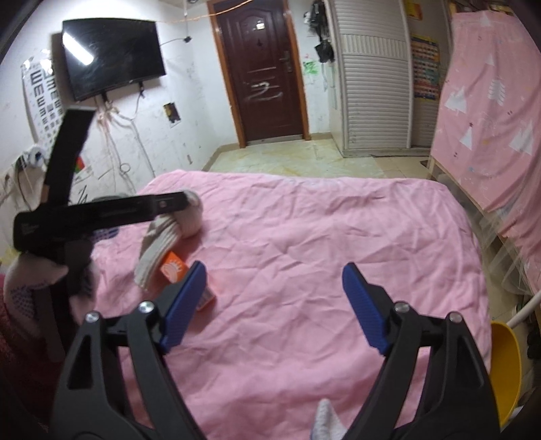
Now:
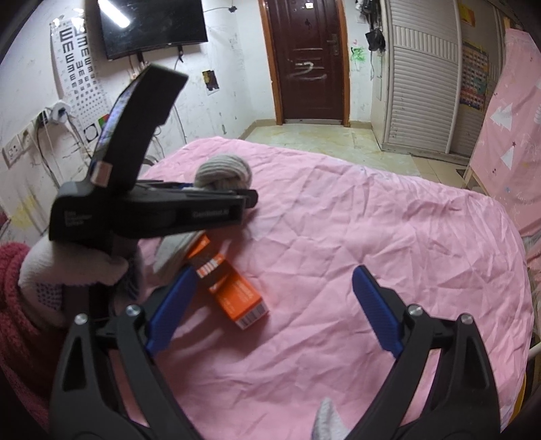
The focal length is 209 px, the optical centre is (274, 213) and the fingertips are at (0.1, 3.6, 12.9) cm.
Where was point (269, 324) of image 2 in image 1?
[217, 306]
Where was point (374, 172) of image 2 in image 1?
[303, 180]
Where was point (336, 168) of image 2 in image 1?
[269, 183]
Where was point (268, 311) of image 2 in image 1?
[215, 296]
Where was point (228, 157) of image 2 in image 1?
[182, 189]
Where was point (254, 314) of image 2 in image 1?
[204, 299]
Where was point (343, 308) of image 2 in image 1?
[269, 288]
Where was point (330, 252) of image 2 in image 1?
[260, 248]
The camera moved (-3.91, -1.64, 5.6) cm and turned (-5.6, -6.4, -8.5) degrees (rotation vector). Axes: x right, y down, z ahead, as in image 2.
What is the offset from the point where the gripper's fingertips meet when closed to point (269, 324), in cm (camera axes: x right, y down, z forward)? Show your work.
Match in image 1: (217, 306)
Lens distortion: large, but it mostly cancels out here
Corrected for the turn = (217, 306) rotated by (5.6, 6.4, 8.5) degrees = (232, 273)
Shift in y = 273 - 324 = -51 px
Pixels from centre = 273 - 213 = 60 px
Depth = (focal length × move down - pixels from centre × move ahead) / shift = (209 × (-1.64) - 60 × 5.6) / (-51) = (-342.76 - 336) / (-51) = -678.76 / (-51) = 13.3 cm
Right of the camera ≈ -0.3 cm
Down from the camera ≈ 7.9 cm
From the fingertips = (right, down, depth) - fingertips = (-0.3, 7.9, 13.3) - (0.1, 3.6, 12.9) = (-0.4, 4.3, 0.4) cm
Between the fingers? no
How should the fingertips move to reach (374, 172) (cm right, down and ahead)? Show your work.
Match in image 1: (303, 180)
Lens distortion: too large to triangulate
Estimated depth ≈ 22.9 cm
Right of the camera ≈ 12.2 cm
Down from the camera ≈ -5.0 cm
From the fingertips = (right, down, depth) - fingertips = (12.2, -5.0, 22.9) - (0.1, 3.6, 12.9) = (12.1, -8.6, 10.0) cm
Between the fingers? no
